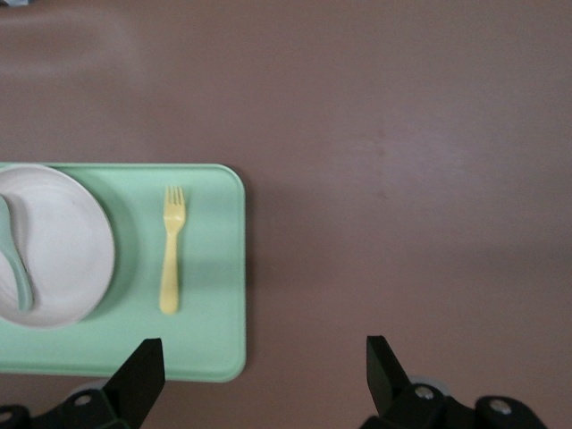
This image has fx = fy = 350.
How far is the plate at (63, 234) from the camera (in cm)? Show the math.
Physical size ≈ 19.2 cm
Edges: (57, 171), (57, 326)
Apparent size = 326 − 171 = 155 px
Distance from the camera = focal length × physical size / apparent size = 350 × 19.2 / 155 = 43.4 cm
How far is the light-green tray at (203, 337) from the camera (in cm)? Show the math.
Physical size ≈ 24.9 cm
Edges: (122, 361), (124, 165)
Apparent size = √((124 − 122)² + (361 − 165)²) = 196 px
Distance from the camera = focal length × physical size / apparent size = 350 × 24.9 / 196 = 44.5 cm
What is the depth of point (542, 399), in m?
0.412
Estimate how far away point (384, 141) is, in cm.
39.5
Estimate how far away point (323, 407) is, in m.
0.430
